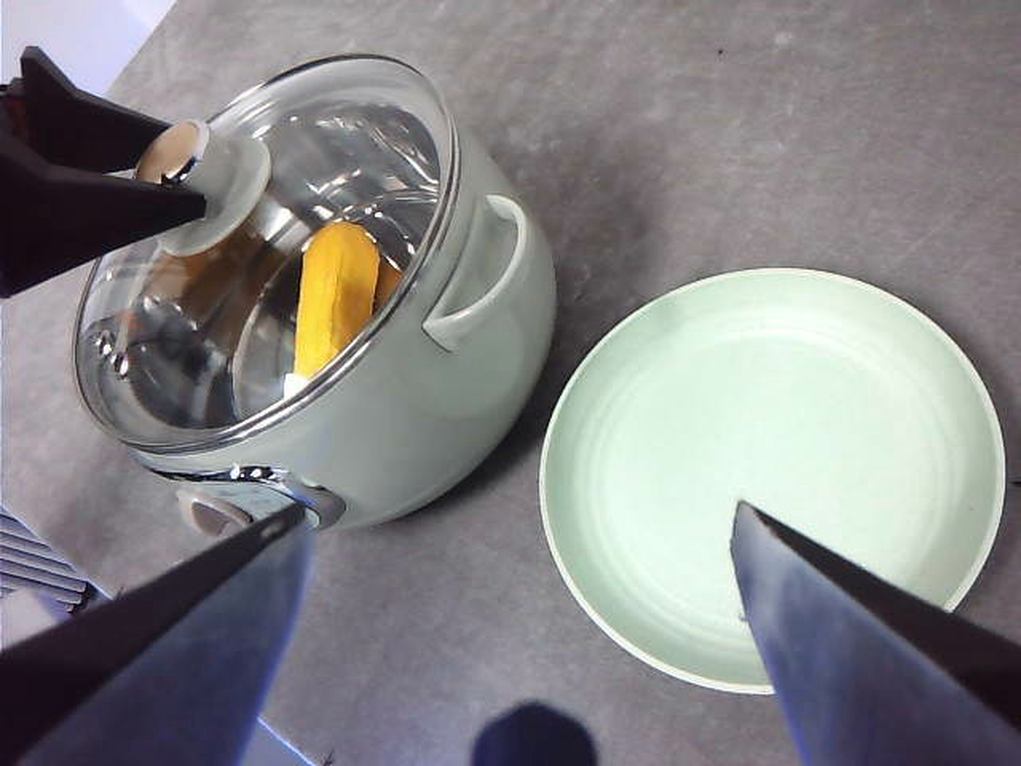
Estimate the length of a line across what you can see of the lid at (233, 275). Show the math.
Actual size: about 23.5 cm
Edge pixels: (110, 429), (403, 65)
Size in pixels = sqrt((403 - 110)^2 + (429 - 65)^2) = 467 px
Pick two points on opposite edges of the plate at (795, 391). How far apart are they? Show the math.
Actual size: about 19.8 cm
Edge pixels: (557, 566), (977, 374)
Size in pixels = sqrt((977 - 557)^2 + (566 - 374)^2) = 462 px
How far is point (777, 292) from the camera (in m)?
0.363
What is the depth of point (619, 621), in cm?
32.4
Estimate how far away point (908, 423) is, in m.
0.321
